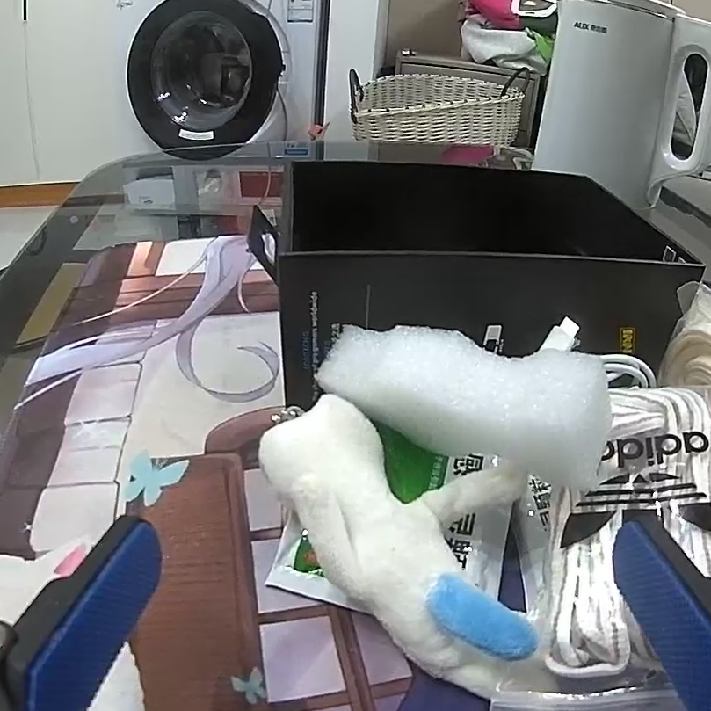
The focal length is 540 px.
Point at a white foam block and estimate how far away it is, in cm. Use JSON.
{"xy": [472, 394], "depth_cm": 14.6}
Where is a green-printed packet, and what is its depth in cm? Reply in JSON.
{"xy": [437, 482], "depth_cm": 17.2}
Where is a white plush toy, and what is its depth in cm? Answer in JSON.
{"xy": [393, 525], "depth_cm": 14.6}
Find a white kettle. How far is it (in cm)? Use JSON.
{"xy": [639, 86], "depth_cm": 43.0}
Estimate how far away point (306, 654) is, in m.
0.14
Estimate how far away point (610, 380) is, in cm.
18.8
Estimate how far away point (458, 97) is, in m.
1.41
